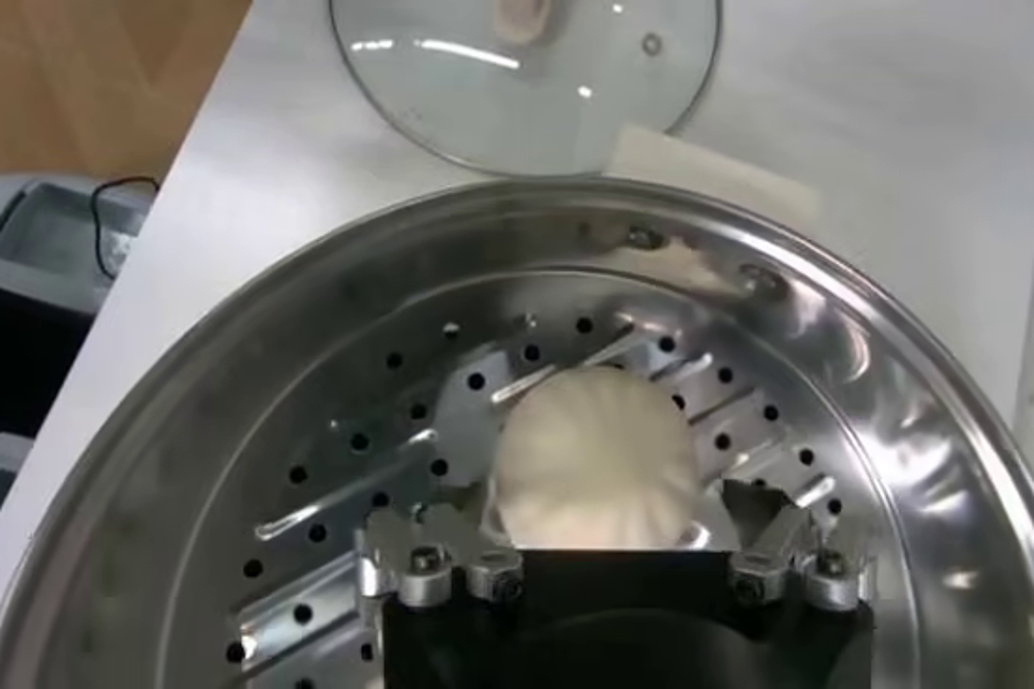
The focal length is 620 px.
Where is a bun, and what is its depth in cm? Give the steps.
Pixel: (590, 465)
Opposite edges: (495, 457), (697, 457)
Size in the image = 697 − 495 = 202 px
True size ≈ 7.9 cm
Distance = focal length × true size / size in the image = 620 × 7.9 / 202 = 24.2 cm
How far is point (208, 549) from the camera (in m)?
0.21
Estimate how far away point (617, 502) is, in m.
0.23
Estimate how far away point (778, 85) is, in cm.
46.3
